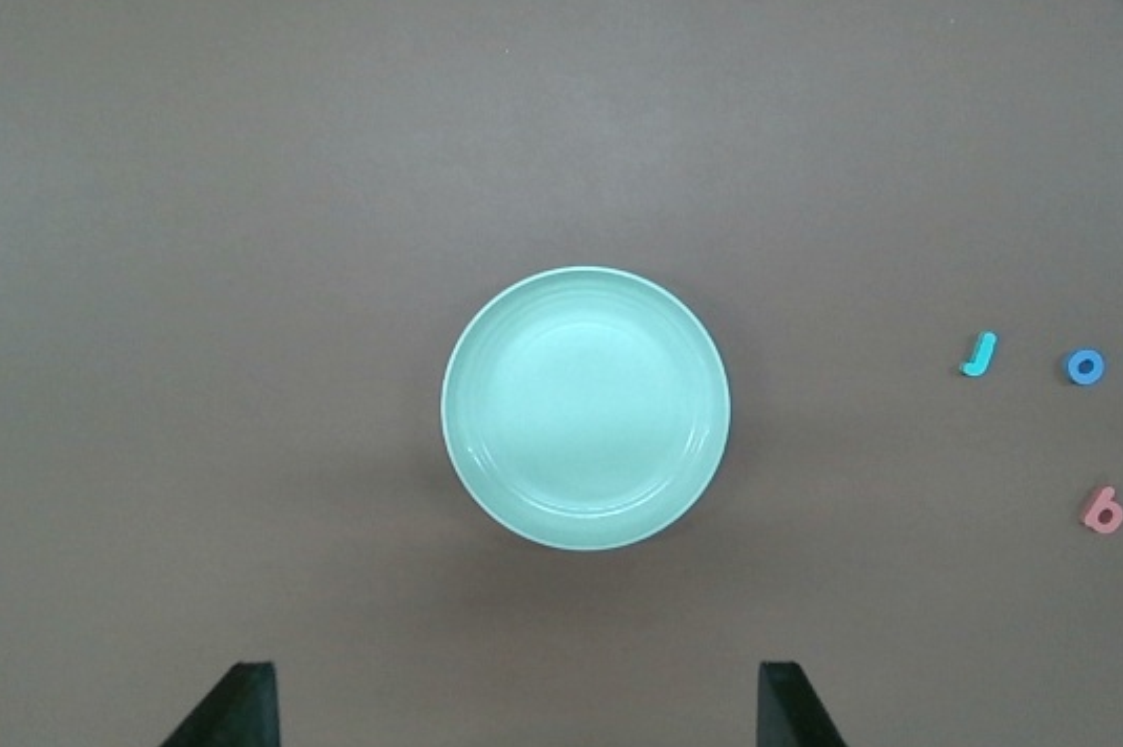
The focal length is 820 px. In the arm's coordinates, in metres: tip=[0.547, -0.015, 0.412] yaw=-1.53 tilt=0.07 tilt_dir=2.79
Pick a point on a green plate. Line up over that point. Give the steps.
Green plate: pixel (586, 382)
Spot straight below the gripper: (573, 369)
Gap right in the image ≈ 0.010 m
Gap up in the image ≈ -0.009 m
Image right, in the arm's axes = (cos(yaw), sin(yaw)) = (cos(-1.53), sin(-1.53)) = (0.041, -0.999)
Image up, in the arm's axes = (-sin(yaw), cos(yaw)) = (0.999, 0.041)
Move = gap right × image right + gap up × image up = 0.010 × (0.041, -0.999) + (-0.009) × (0.999, 0.041) = (-0.009, -0.010) m
New position = tip + move = (0.547, -0.015) + (-0.009, -0.010) = (0.538, -0.025) m
Length of the move = √((-0.009)² + (-0.010)²) = 0.013 m
Lined up to begin with (within 0.02 m)? 0.013 < 0.02, so yes
